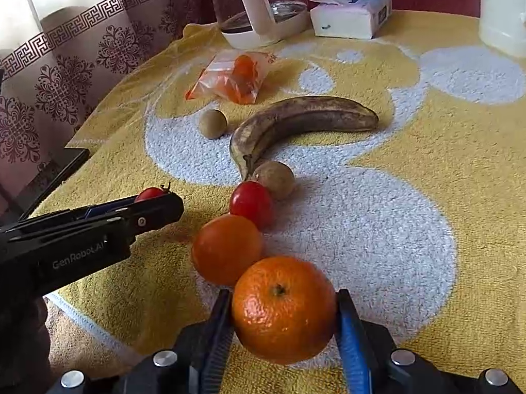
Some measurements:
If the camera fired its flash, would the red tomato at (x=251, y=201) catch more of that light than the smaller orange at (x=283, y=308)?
no
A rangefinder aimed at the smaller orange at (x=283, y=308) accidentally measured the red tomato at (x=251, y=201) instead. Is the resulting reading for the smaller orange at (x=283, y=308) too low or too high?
too high
